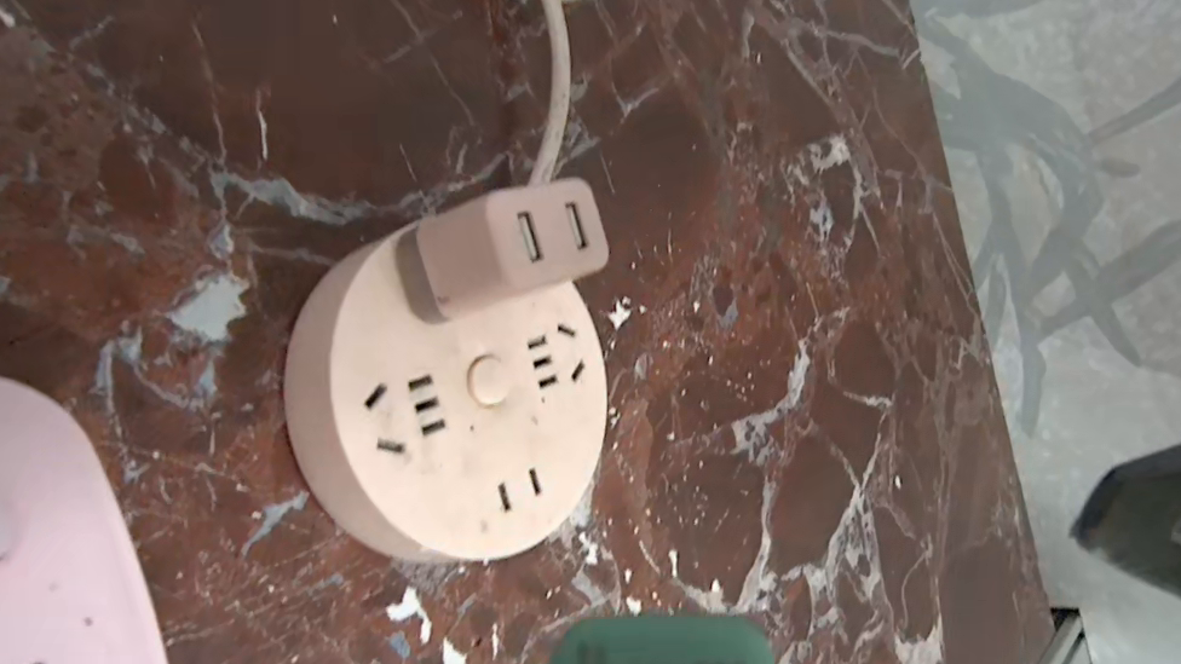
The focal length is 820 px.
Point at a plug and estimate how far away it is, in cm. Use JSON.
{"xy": [513, 242], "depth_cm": 21.3}
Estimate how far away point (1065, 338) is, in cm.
66.9
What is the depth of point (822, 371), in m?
0.460
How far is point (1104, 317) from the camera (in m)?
0.649
